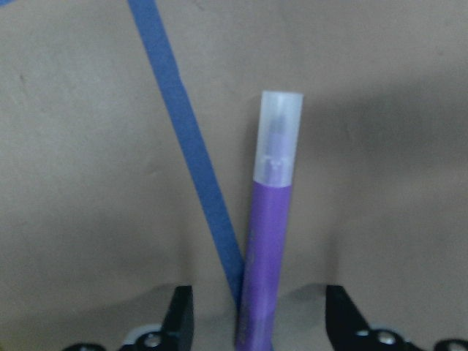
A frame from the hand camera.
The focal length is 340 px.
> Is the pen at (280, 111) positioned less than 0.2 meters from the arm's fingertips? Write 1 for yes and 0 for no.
1
